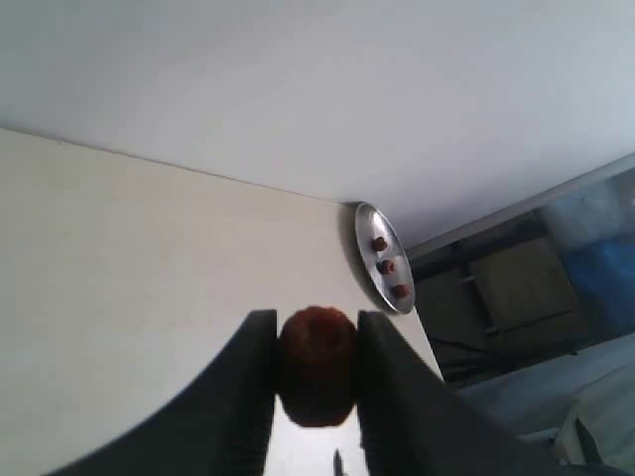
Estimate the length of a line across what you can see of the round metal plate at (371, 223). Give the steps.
Physical span: about 19.8 cm
Opposite edges: (358, 205), (410, 310)
Span in pixels = sqrt((410 - 358)^2 + (310 - 205)^2) = 117 px
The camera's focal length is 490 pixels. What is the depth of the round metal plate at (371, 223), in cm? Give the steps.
Distance = focal length * physical span / span in pixels = 490 * 19.8 / 117 = 82.9 cm
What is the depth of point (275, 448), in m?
0.44
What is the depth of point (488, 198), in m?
1.16
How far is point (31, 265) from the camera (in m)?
0.34
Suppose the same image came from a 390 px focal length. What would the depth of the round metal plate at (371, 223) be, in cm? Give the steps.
Distance = focal length * physical span / span in pixels = 390 * 19.8 / 117 = 66.0 cm
